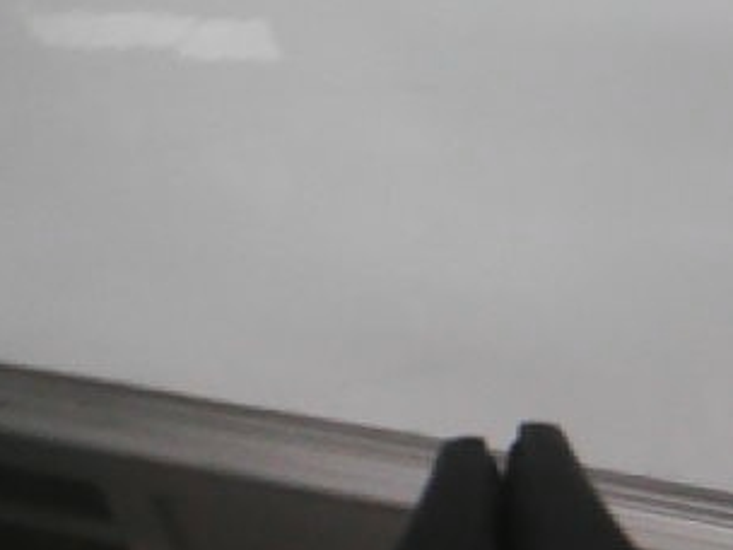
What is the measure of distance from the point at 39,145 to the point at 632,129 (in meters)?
0.169

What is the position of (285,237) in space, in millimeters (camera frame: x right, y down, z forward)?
(-21, -10, 315)

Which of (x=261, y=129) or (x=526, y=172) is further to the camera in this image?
(x=261, y=129)

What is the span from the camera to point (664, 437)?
11.12 inches

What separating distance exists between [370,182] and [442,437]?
0.225 ft

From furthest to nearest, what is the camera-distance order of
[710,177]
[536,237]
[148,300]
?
[148,300], [536,237], [710,177]

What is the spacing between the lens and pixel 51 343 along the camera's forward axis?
1.158 feet

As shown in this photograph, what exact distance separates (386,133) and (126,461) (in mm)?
122

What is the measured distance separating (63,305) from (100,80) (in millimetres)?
65

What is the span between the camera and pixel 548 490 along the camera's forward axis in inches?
3.91

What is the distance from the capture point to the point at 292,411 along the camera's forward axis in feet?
1.065

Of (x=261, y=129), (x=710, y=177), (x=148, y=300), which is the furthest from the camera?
(x=148, y=300)

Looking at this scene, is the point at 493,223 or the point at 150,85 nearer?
the point at 493,223

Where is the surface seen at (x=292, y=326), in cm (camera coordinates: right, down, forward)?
(-1.9, 1.4, 32.0)

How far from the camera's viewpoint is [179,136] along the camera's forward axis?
0.324m

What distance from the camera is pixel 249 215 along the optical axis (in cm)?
31.9

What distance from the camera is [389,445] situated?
1.030 ft

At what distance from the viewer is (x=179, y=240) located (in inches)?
12.97

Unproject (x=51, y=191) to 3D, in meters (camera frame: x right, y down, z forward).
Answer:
(-0.087, -0.024, 0.344)

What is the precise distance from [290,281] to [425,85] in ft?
0.213

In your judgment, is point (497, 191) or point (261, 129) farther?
point (261, 129)

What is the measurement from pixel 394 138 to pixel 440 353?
0.056m

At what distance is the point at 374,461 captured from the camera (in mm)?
314
